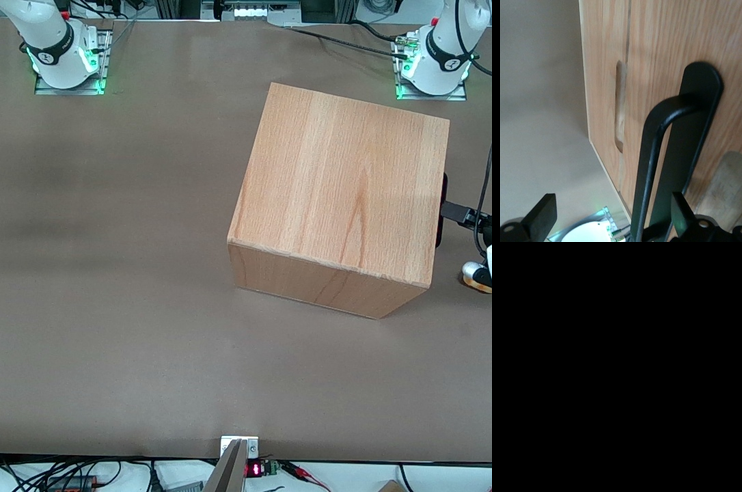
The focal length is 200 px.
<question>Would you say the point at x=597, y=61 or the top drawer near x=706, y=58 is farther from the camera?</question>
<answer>The point at x=597, y=61.</answer>
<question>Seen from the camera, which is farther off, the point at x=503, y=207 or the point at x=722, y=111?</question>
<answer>The point at x=503, y=207.</answer>
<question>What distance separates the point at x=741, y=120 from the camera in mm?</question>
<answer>95 mm.</answer>
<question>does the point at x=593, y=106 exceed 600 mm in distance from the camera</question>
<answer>No.</answer>
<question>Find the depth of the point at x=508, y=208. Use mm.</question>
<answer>458 mm.</answer>
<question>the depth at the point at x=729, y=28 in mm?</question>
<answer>91 mm.</answer>
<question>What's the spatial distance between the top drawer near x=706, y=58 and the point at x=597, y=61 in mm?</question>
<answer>199 mm.</answer>
